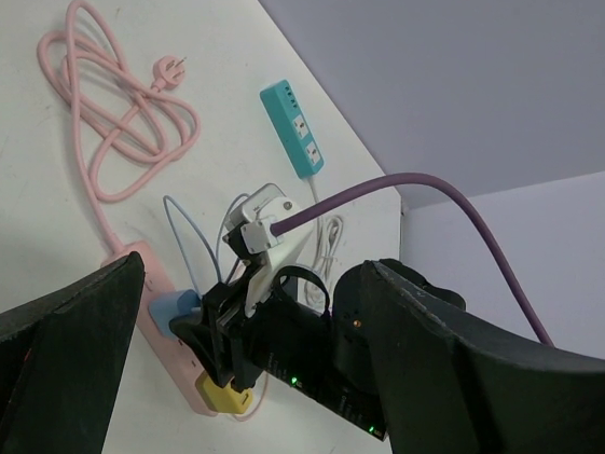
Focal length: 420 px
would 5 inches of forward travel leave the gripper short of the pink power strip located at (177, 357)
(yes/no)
no
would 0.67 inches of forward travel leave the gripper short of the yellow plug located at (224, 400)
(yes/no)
yes
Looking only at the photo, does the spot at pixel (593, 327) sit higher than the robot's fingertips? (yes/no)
No.
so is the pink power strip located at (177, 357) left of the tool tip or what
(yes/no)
yes
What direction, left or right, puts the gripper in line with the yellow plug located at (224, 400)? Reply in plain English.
The lateral correction needed for the yellow plug located at (224, 400) is to the left.
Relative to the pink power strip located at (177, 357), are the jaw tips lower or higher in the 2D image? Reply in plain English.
In the 2D image, the jaw tips appear higher than the pink power strip located at (177, 357).
